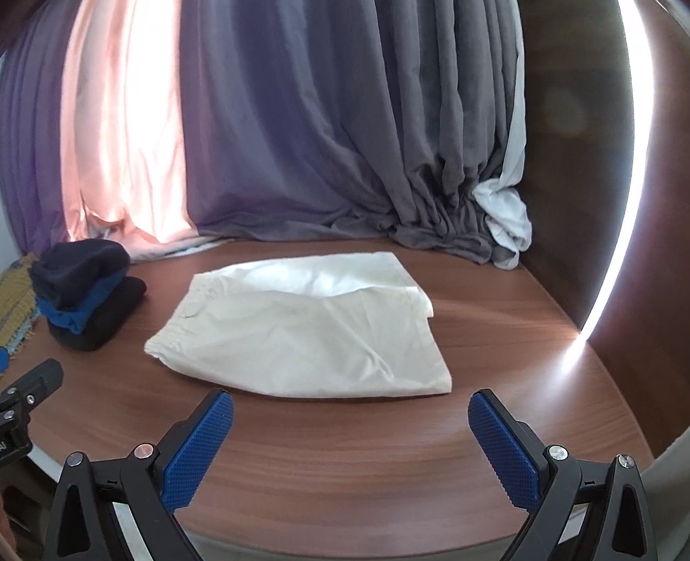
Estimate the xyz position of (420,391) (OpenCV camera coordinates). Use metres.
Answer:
(0.080, 0.118, 0.284)

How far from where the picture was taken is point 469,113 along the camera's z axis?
39.5cm

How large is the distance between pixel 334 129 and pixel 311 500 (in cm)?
56.4

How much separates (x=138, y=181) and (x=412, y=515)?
71.7 cm

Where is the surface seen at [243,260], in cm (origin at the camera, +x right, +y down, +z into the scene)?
(-20.8, -4.3, 56.4)

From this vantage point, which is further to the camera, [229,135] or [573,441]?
[229,135]

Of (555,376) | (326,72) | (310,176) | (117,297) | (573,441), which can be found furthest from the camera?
(310,176)

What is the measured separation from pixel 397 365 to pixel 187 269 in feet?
1.54

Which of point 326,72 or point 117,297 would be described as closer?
point 117,297

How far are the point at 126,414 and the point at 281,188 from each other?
496 mm

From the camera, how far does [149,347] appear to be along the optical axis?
31.3cm

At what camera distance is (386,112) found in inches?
16.51

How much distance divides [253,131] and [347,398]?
495 millimetres

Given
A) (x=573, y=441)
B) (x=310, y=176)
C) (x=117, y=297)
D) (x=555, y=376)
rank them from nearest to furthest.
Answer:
(x=573, y=441) < (x=555, y=376) < (x=117, y=297) < (x=310, y=176)

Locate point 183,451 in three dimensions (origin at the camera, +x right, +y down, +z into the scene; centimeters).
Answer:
(-4.7, 4.8, 6.2)

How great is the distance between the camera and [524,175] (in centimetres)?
49.2

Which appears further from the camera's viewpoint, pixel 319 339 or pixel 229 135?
pixel 229 135

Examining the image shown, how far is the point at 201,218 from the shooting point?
578 mm

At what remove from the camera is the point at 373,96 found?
41.3 cm

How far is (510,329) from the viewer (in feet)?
1.25

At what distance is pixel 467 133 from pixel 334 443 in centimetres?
49.5

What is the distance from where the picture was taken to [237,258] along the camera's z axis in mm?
573

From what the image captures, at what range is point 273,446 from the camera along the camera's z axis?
24.3cm
